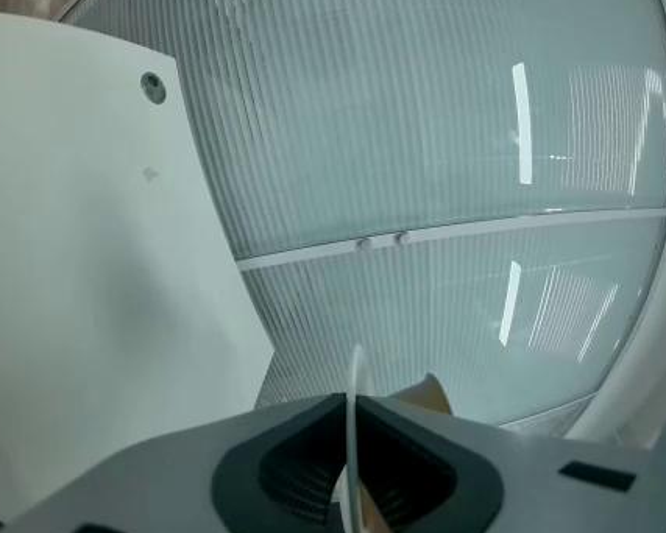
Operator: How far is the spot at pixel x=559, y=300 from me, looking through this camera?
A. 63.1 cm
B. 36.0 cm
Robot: A
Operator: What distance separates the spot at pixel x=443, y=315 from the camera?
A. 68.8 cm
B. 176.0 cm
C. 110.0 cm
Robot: A
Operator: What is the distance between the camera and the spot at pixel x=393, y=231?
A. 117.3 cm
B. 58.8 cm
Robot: B
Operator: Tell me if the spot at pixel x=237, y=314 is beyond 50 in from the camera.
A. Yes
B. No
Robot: B
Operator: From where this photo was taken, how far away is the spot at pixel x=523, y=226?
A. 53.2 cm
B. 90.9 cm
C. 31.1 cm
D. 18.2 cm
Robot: A
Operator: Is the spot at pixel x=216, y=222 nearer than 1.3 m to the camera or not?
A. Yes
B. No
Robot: A
